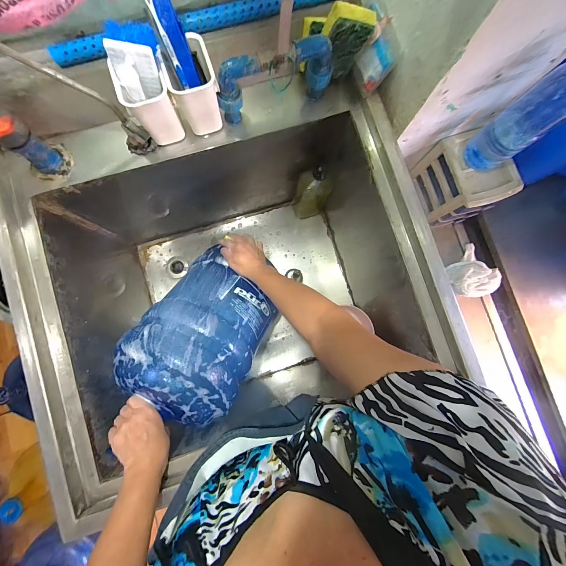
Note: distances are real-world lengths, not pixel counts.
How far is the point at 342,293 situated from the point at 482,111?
54.2 cm

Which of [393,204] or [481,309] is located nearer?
[393,204]

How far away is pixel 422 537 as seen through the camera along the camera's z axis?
159 millimetres

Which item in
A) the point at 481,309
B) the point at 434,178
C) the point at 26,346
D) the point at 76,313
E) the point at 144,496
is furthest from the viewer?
the point at 481,309

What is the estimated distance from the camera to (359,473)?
8.08 inches

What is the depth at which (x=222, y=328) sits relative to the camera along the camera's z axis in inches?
20.79

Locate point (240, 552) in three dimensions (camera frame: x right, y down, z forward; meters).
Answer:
(-0.033, 0.208, 0.209)

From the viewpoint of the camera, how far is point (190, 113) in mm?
443

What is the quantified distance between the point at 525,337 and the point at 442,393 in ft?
2.600

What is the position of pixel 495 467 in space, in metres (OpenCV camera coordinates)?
(0.134, 0.117, 0.171)

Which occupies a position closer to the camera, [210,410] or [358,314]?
[210,410]

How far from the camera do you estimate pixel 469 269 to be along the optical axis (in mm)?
689

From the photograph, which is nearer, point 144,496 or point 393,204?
point 144,496

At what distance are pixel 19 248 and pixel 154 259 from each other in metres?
0.414

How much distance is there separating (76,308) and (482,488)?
632mm

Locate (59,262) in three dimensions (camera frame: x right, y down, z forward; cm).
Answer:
(-41.7, -3.8, 50.4)

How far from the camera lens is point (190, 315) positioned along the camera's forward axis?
0.518 m

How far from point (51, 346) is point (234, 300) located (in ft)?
1.054

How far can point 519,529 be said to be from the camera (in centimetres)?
15.1

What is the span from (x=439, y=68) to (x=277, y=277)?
1.300ft

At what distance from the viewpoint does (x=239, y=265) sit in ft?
1.874

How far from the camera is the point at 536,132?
0.460 m

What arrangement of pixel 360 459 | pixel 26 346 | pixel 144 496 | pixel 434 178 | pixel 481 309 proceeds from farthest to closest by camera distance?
1. pixel 481 309
2. pixel 434 178
3. pixel 26 346
4. pixel 144 496
5. pixel 360 459
